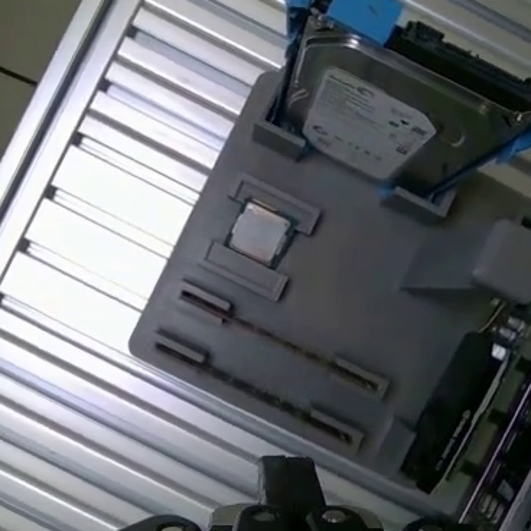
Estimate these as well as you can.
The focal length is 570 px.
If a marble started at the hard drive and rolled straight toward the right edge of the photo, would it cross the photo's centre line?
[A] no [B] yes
A
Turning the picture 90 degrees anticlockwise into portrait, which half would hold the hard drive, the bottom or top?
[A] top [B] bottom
A
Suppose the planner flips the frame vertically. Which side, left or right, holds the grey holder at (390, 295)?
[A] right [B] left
A
